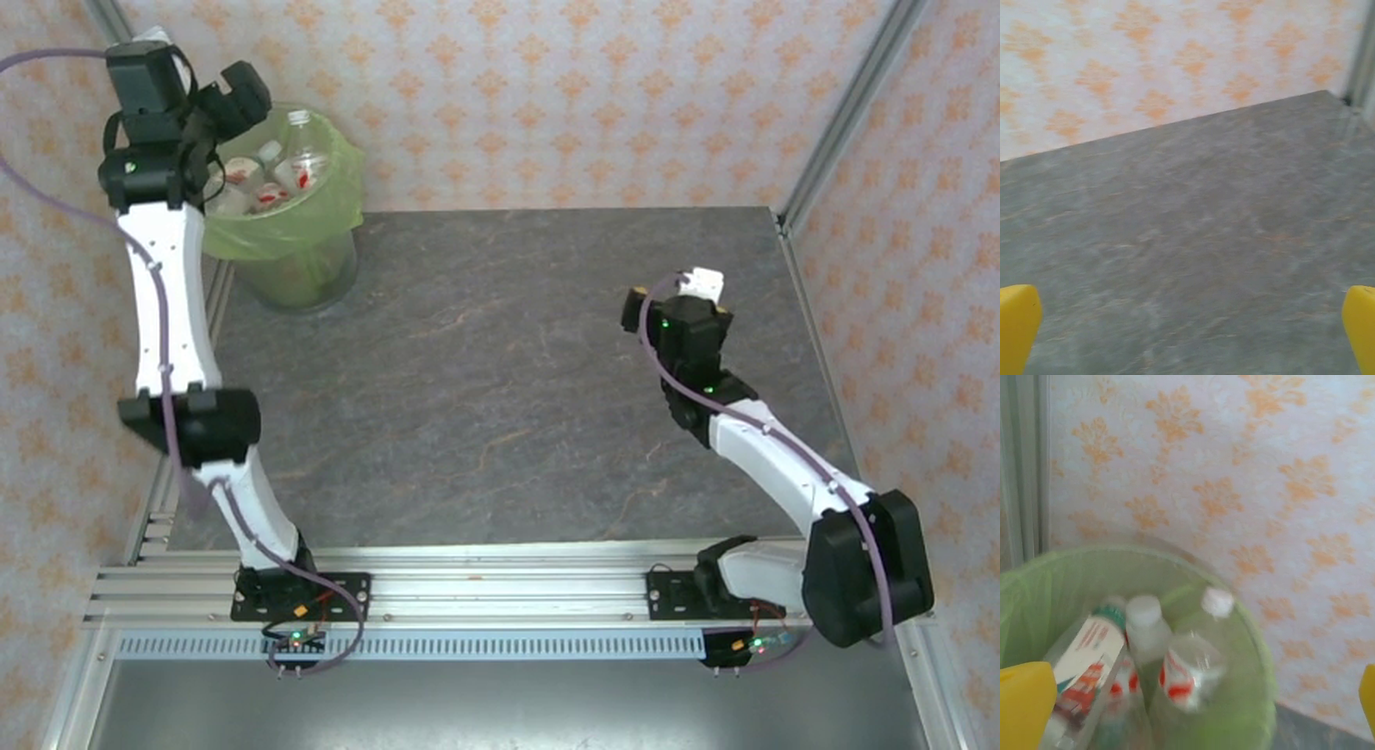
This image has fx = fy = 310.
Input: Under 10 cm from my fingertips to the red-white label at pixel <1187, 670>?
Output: No.
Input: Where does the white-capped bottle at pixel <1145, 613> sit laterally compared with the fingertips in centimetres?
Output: 7.0 cm left.
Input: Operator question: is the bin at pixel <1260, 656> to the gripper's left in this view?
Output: No.
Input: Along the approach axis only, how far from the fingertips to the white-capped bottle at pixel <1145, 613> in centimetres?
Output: ~21.8 cm.
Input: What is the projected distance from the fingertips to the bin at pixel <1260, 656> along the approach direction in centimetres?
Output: ~16.5 cm.
